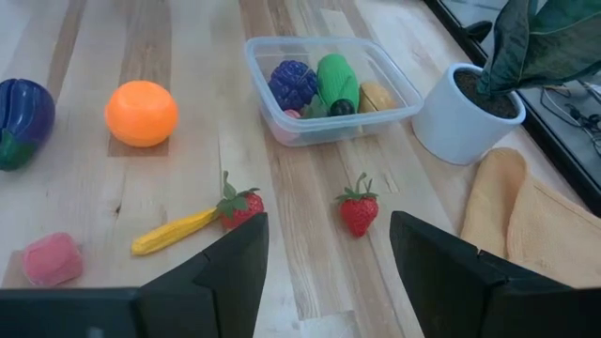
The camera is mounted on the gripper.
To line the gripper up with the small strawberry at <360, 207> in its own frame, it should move 38 mm right and 63 mm down.
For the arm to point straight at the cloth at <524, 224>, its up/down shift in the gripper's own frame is 105 mm down.
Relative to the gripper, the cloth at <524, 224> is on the right.
